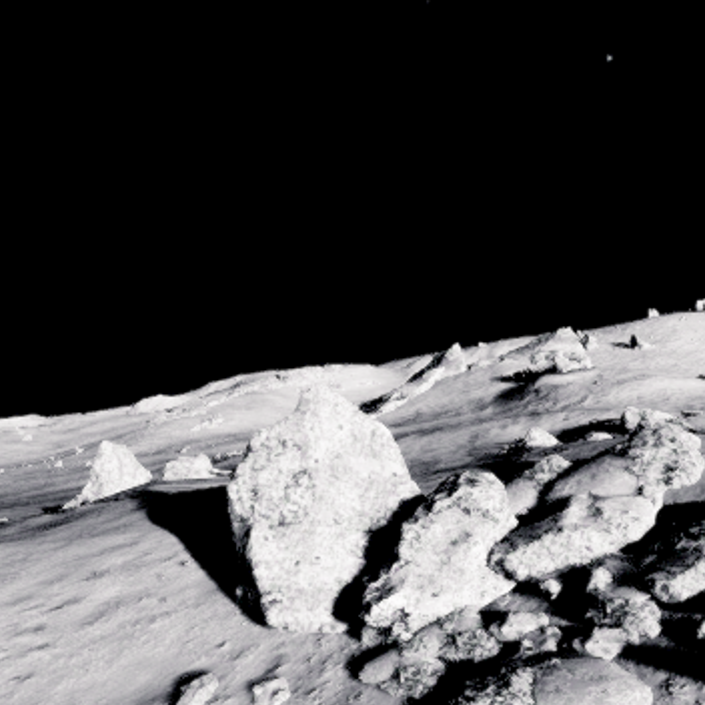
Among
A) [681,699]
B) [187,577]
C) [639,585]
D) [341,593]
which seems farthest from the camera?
[187,577]

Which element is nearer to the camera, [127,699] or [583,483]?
[127,699]

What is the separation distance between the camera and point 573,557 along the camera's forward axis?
8.31 meters

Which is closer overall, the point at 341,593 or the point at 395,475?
the point at 341,593

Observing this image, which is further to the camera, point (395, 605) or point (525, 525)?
point (525, 525)

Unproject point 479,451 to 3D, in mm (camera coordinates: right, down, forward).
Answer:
(11236, 9379, 57541)

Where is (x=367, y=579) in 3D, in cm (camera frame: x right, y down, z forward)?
(20, 330, 896)

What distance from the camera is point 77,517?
17.1m

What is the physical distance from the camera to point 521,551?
8.47 metres

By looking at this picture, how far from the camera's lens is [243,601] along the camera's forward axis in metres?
9.86

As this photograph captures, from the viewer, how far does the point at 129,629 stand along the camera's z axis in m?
10.0

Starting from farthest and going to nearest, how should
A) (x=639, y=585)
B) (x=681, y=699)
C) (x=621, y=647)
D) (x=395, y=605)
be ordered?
(x=395, y=605)
(x=639, y=585)
(x=621, y=647)
(x=681, y=699)

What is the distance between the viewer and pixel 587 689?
20.0 ft

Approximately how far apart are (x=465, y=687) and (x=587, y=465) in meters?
4.95

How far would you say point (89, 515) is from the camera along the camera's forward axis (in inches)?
672

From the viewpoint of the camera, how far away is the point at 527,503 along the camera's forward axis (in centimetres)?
1022

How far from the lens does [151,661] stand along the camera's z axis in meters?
8.99

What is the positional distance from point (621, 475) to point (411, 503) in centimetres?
320

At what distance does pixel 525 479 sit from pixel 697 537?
3.37m

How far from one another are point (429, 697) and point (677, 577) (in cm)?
307

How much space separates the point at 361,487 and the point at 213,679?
374 centimetres

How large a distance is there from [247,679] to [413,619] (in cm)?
232

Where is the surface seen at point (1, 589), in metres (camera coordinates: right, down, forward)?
(-7.12, 4.90, 12.39)
